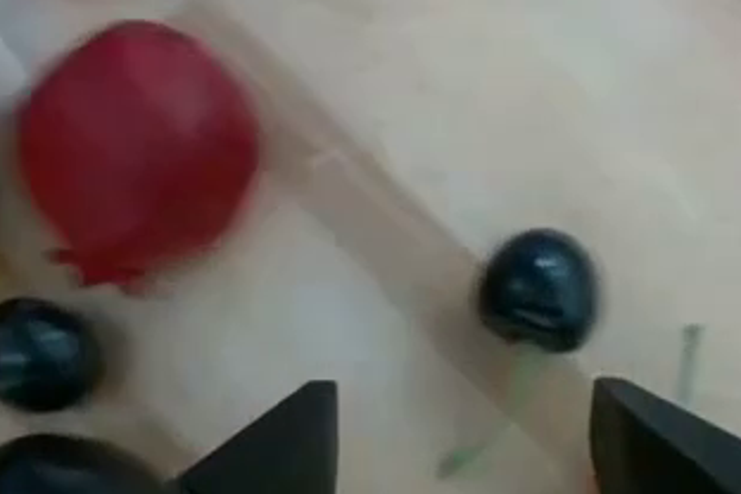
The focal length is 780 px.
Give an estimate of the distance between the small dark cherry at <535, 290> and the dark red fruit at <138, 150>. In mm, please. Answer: 76 mm
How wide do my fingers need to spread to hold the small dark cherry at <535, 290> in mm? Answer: 23 mm
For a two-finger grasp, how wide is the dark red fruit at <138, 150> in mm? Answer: 44 mm
